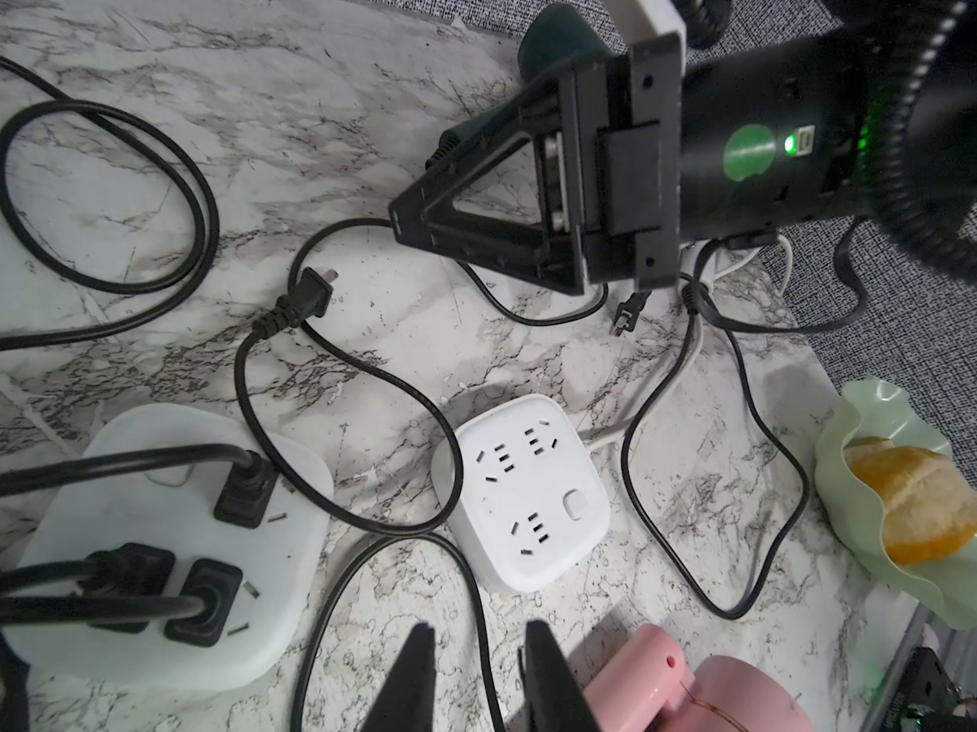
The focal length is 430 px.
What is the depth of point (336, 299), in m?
0.268
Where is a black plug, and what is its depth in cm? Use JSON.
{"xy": [306, 302], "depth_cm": 24.1}
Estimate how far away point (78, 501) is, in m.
0.157
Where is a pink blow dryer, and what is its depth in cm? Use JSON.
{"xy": [733, 725], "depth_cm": 22.7}
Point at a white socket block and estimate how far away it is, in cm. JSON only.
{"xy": [530, 518], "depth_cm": 24.3}
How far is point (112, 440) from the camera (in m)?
0.169
